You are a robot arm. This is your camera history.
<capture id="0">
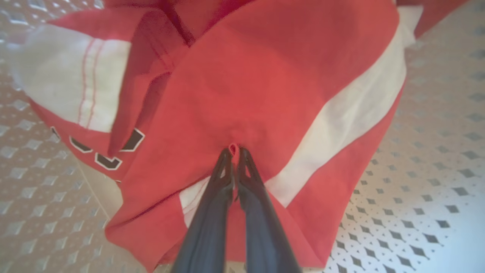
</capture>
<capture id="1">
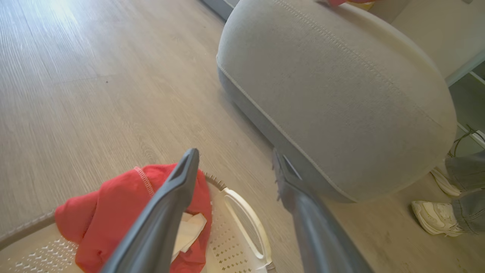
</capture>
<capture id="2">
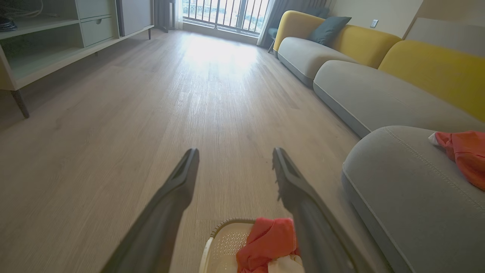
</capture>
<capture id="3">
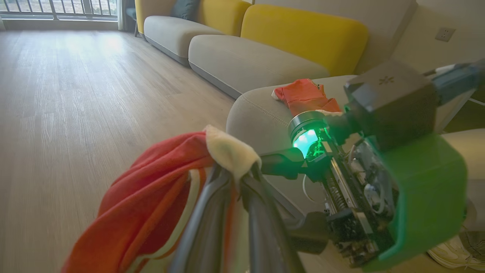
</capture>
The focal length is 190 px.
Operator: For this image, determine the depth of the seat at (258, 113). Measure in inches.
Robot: 25.4
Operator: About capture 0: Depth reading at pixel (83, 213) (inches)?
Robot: 5.5
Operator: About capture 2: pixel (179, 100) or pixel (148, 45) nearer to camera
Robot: pixel (179, 100)
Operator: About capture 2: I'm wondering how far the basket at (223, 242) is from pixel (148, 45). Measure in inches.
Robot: 87.0
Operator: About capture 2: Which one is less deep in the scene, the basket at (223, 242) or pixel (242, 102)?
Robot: basket at (223, 242)
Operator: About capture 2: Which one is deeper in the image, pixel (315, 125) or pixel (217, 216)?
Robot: pixel (315, 125)
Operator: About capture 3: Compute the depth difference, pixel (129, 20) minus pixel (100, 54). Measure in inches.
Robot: 40.6
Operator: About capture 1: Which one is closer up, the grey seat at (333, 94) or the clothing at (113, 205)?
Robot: clothing
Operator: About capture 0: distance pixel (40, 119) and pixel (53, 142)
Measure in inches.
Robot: 0.7
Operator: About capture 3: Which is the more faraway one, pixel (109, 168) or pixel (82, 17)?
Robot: pixel (82, 17)
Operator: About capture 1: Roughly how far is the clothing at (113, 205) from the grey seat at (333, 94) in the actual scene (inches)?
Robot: 15.7
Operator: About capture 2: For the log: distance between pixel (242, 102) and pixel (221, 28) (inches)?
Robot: 106.2
